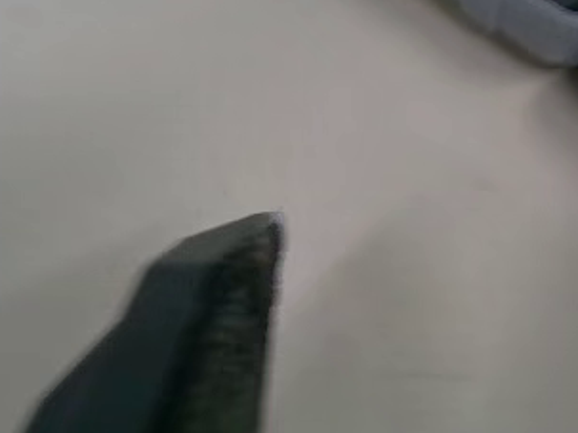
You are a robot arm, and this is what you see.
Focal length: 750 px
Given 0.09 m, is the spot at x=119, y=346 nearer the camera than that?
yes

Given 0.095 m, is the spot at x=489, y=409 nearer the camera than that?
no

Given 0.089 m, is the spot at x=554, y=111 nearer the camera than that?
no

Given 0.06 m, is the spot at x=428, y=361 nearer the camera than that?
no

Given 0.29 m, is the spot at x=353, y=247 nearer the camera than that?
yes

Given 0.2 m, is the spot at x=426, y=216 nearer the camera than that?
yes

